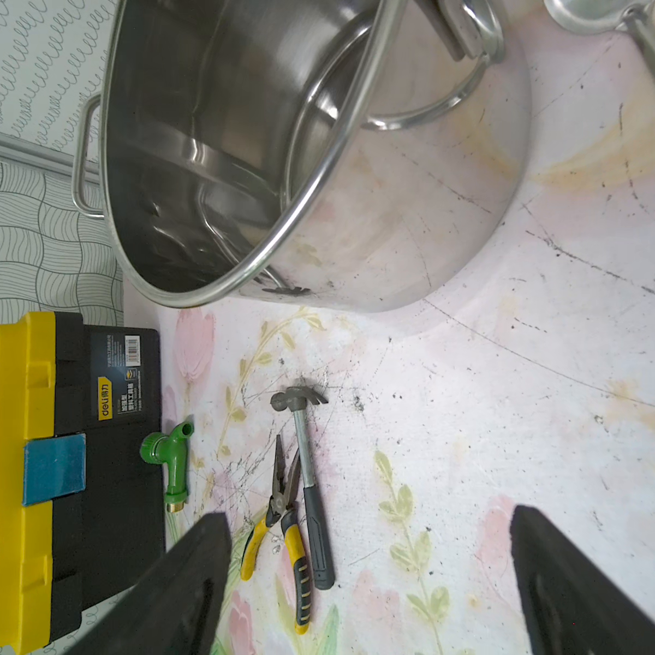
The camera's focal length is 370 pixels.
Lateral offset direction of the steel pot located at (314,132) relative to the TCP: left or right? Left.
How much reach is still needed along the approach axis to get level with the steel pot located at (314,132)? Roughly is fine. Approximately 14 inches.
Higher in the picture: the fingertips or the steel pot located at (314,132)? The steel pot located at (314,132).
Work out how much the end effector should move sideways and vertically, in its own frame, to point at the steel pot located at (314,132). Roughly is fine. 2 inches left, 3 inches up.
